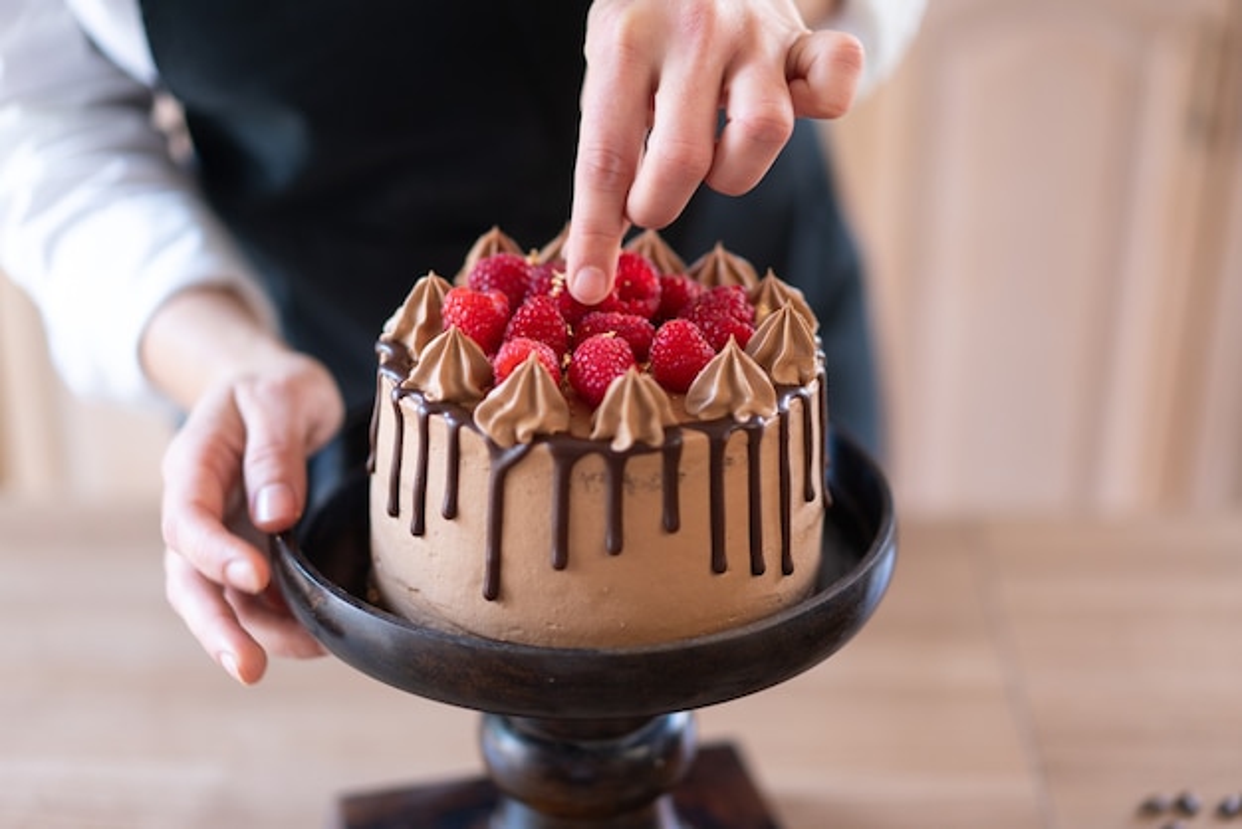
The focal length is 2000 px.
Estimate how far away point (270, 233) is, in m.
0.880
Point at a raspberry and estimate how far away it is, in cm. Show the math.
Position in the image: (620, 328)
Endpoints: (578, 324), (653, 336)
Size in pixels = √((653 − 578)² + (336 − 324)²) = 76 px
True size ≈ 2.4 cm
Depth = focal length × true size ÷ size in pixels = 2000 × 2.4 ÷ 76 = 63.2 cm
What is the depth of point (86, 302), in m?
0.782
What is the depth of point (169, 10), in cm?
78.6
